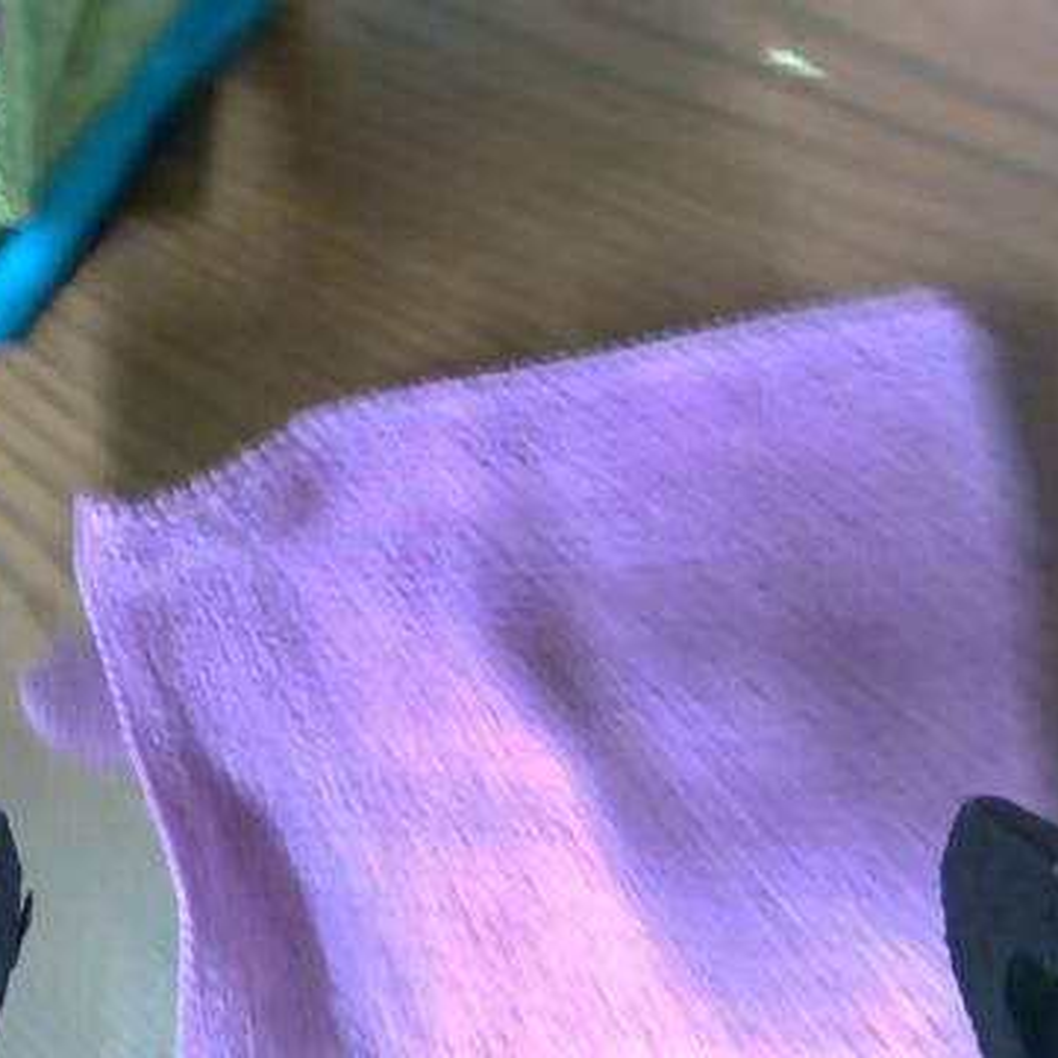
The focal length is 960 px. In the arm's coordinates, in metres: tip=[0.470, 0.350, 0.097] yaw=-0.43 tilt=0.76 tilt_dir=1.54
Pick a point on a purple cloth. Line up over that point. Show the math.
Purple cloth: at (551, 671)
Where the gripper would land: (607, 837)
Error right in the picture ≈ -0.006 m
Error up in the picture ≈ 0.026 m
Picture right, in the arm's axes = (cos(yaw), sin(yaw)) = (cos(-0.43), sin(-0.43)) = (0.909, -0.417)
Picture up, in the arm's axes = (-sin(yaw), cos(yaw)) = (0.417, 0.909)
Move = error right · picture right + error up · picture up = -0.006 · (0.909, -0.417) + 0.026 · (0.417, 0.909) = (0.005, 0.026) m
Target = tip + move = (0.470, 0.350) + (0.005, 0.026) = (0.475, 0.376) m
Distance to move = √(0.005² + 0.026²) = 0.026 m
Lined up already (within 0.02 m)? 0.026 ≥ 0.02, so no
